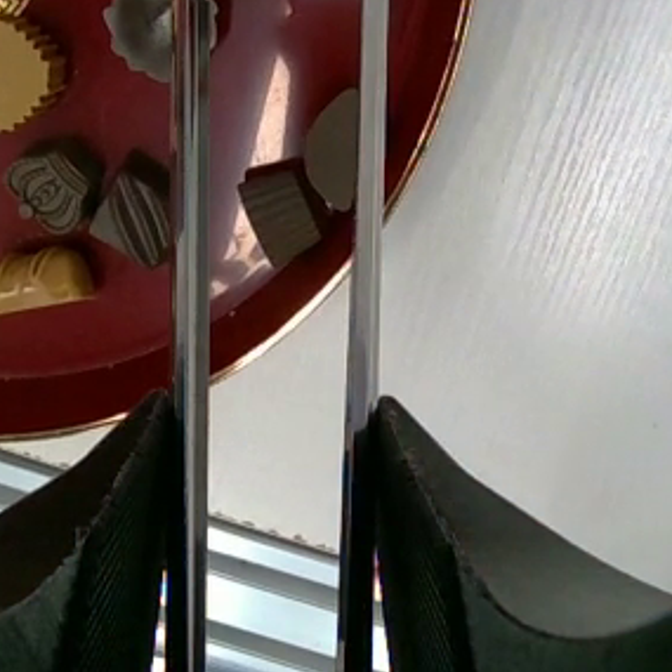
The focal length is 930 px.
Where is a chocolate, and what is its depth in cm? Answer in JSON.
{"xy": [57, 182], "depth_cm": 26.0}
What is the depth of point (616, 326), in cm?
27.7
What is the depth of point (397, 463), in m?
0.112
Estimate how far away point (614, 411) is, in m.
0.287
